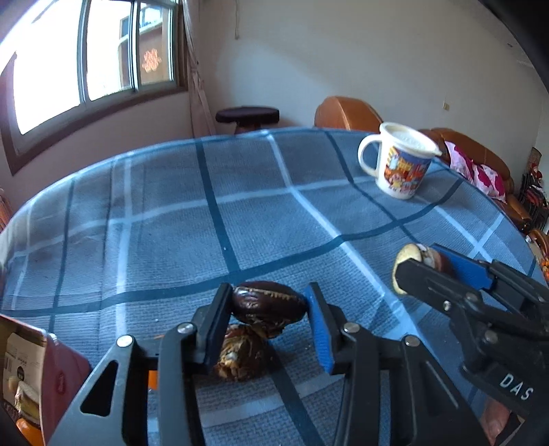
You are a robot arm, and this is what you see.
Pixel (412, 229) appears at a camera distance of 22.2 centimetres.
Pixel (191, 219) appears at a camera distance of 21.1 centimetres.
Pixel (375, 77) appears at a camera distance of 152.6 centimetres.
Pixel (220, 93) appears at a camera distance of 190.1 centimetres.
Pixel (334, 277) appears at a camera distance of 17.0 centimetres.
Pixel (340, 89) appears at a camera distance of 171.8 centimetres.
